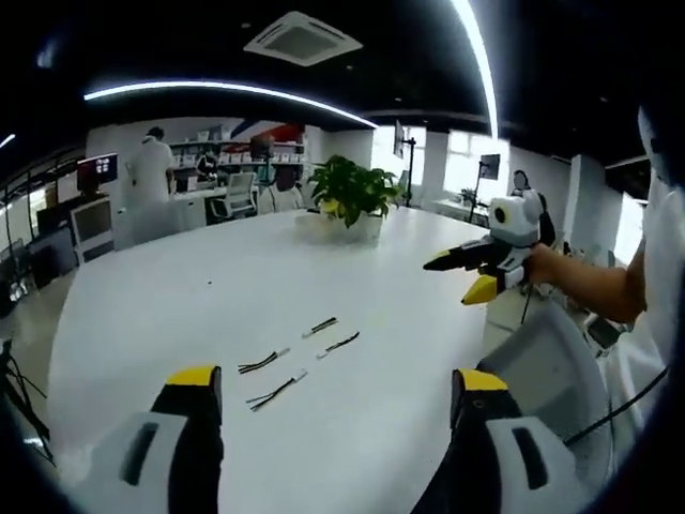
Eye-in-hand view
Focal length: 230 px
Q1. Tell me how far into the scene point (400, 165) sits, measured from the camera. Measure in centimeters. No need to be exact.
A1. I'd say 543 cm.

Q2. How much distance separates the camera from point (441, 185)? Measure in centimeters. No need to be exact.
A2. Approximately 514 cm.

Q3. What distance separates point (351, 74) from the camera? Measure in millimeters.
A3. Around 3015 mm.

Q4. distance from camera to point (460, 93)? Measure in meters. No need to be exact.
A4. Somewhere near 2.93 m.

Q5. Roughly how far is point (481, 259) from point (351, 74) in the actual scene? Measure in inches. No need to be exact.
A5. Around 174 in.

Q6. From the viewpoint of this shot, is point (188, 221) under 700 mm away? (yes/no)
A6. No.

